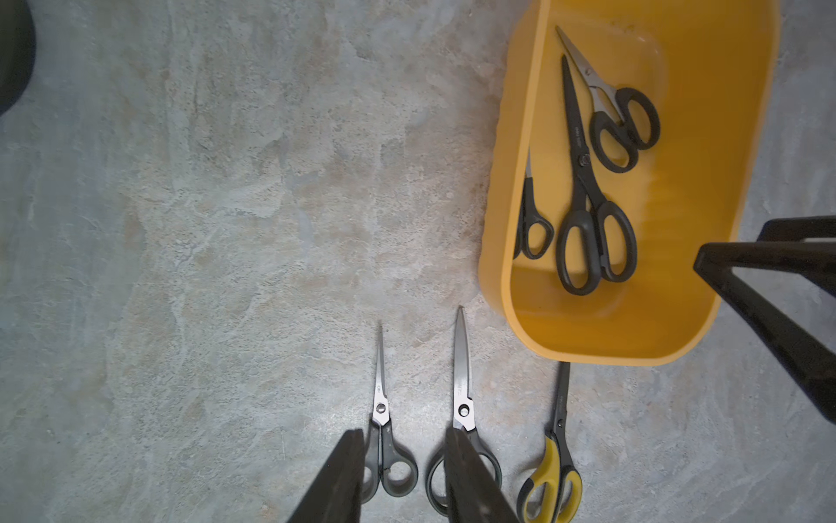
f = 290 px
**Question:** what correction lines the end effector up with the yellow-handled scissors located at (555,474)? horizontal and vertical
Give it in inches. Reply in plain English.
**Answer:** Move 5.1 in to the right and 6.9 in down to align with the yellow-handled scissors located at (555,474).

**Question:** What's the distance from my viewpoint to the yellow-handled scissors located at (555,474)? Give it in inches. Reply in plain English.
**Answer:** The depth is 10.1 in.

**Question:** Would a 3 in advance of the TCP along its approach vector fall short of the black-bladed scissors located at (581,219)?
**Answer:** Yes.

**Question:** What lateral and vertical jog brings the TCP onto the line toward the black-bladed scissors located at (581,219)? Give it in inches. Reply in plain English.
**Answer:** Slide 5.5 in to the right and 0.7 in up.

